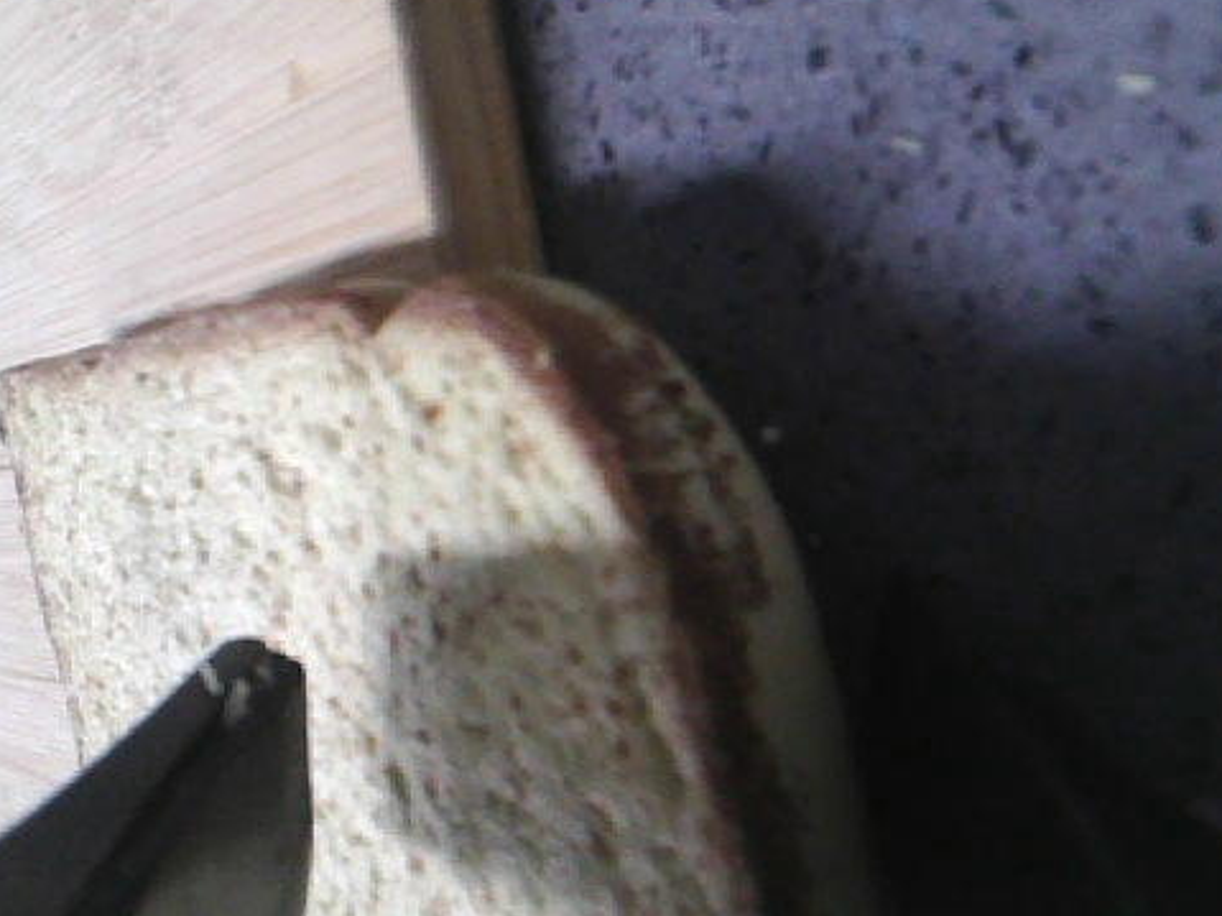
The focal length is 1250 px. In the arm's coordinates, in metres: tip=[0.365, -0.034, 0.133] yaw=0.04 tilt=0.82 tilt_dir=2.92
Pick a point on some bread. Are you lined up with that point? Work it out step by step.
Bread: pixel (526, 575)
Spot straight below the gripper: (587, 726)
Gap right in the image ≈ -0.003 m
Gap up in the image ≈ 0.015 m
Image right, in the arm's axes = (cos(yaw), sin(yaw)) = (cos(0.04), sin(0.04)) = (0.999, 0.040)
Image up, in the arm's axes = (-sin(yaw), cos(yaw)) = (-0.040, 0.999)
Move = gap right · image right + gap up · image up = -0.003 · (0.999, 0.040) + 0.015 · (-0.040, 0.999) = (-0.004, 0.015) m
New position = tip + move = (0.365, -0.034) + (-0.004, 0.015) = (0.361, -0.019) m
Distance to move = √((-0.004)² + 0.015²) = 0.016 m
Lined up (within 0.02 m)? 0.016 < 0.02, so yes
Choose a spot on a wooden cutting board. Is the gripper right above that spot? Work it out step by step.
Wooden cutting board: pixel (233, 90)
Spot straight below the gripper: (587, 726)
Gap right in the image ≈ -0.081 m
Gap up in the image ≈ 0.063 m
Image right, in the arm's axes = (cos(yaw), sin(yaw)) = (cos(0.04), sin(0.04)) = (0.999, 0.040)
Image up, in the arm's axes = (-sin(yaw), cos(yaw)) = (-0.040, 0.999)
Move = gap right · image right + gap up · image up = -0.081 · (0.999, 0.040) + 0.063 · (-0.040, 0.999) = (-0.083, 0.060) m
New position = tip + move = (0.365, -0.034) + (-0.083, 0.060) = (0.282, 0.026) m
Distance to move = √((-0.083)² + 0.060²) = 0.102 m
Lined up (within 0.02 m)? 0.102 ≥ 0.02, so no
